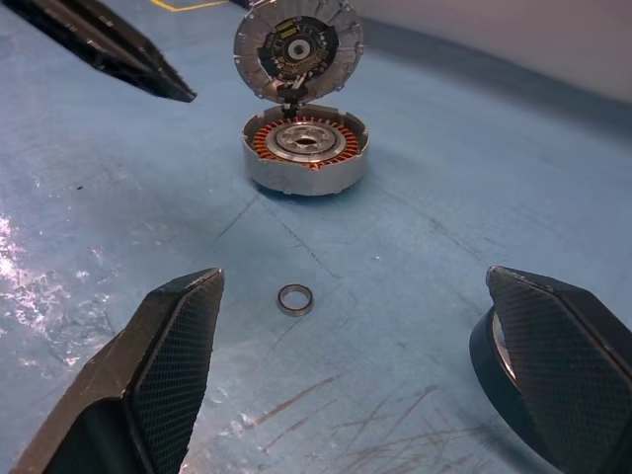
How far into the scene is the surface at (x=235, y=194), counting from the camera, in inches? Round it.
~11 in
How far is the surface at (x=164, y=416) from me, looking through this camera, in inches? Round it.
~3 in
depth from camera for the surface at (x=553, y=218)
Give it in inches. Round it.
~11 in
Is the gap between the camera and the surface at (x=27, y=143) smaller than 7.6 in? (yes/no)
no
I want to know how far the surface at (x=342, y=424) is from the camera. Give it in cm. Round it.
~17 cm
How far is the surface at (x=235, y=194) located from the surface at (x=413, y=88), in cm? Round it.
~28 cm
